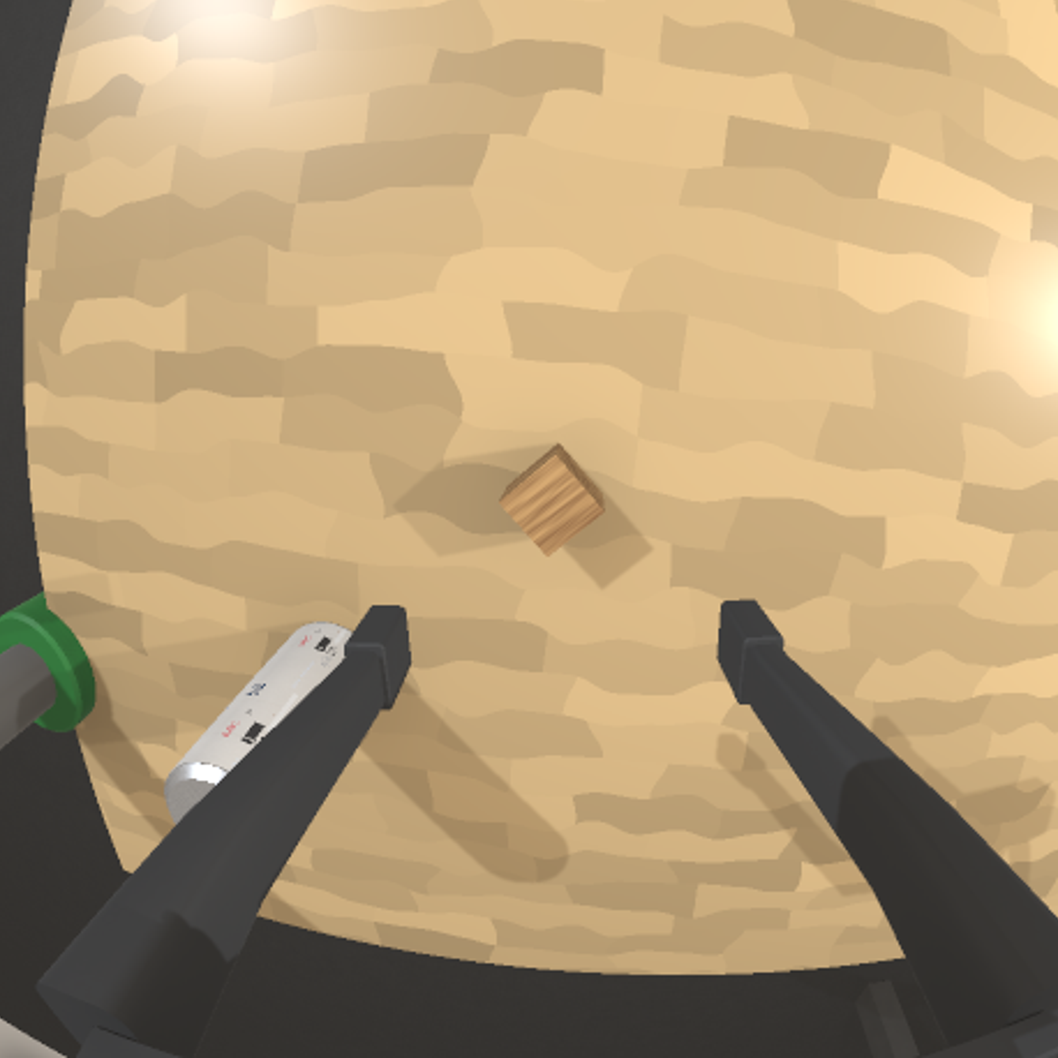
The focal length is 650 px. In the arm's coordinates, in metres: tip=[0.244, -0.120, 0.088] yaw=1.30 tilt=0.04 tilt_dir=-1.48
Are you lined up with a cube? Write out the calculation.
Cube: pixel (553, 500)
Going straight down, the gripper lands at: (573, 507)
Offset right in the image ≈ -0.008 m
Offset up in the image ≈ 0.004 m
Image right, in the arm's axes = (cos(yaw), sin(yaw)) = (cos(1.30), sin(1.30)) = (0.267, 0.964)
Image up, in the arm's axes = (-sin(yaw), cos(yaw)) = (-0.964, 0.267)
Move = offset right * image right + offset up * image up = -0.008 * (0.267, 0.964) + 0.004 * (-0.964, 0.267) = (-0.006, -0.007) m
Goal = tip + move = (0.244, -0.120) + (-0.006, -0.007) = (0.238, -0.127) m
Length of the move = sqrt((-0.006)^2 + (-0.007)^2) = 0.009 m
Lined up (within 0.02 m)? 0.009 < 0.02, so yes
